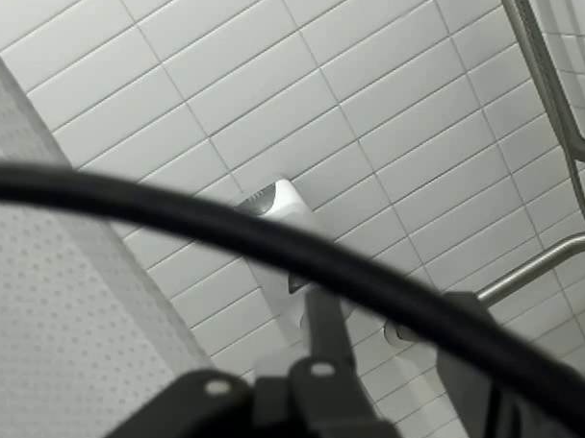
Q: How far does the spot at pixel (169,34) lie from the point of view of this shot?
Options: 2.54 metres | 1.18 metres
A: 1.18 metres
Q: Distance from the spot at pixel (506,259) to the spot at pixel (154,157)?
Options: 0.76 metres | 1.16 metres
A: 0.76 metres
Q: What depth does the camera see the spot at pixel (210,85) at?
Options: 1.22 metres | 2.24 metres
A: 1.22 metres
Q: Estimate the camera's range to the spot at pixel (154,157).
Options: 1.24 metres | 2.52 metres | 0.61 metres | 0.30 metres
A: 1.24 metres
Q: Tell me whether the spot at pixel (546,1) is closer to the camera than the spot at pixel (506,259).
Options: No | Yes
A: Yes
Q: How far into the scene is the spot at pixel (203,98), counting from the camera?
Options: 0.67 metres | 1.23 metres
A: 1.23 metres
